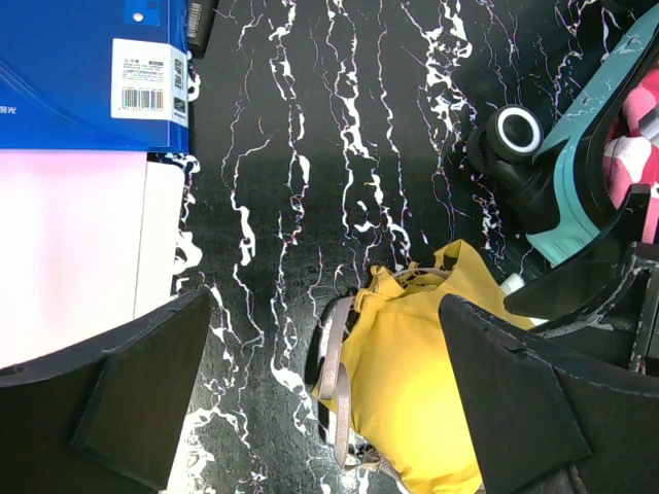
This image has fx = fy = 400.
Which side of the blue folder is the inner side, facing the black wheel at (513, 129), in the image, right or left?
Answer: right
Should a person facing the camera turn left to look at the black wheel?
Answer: yes
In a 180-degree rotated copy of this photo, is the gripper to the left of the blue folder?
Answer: yes
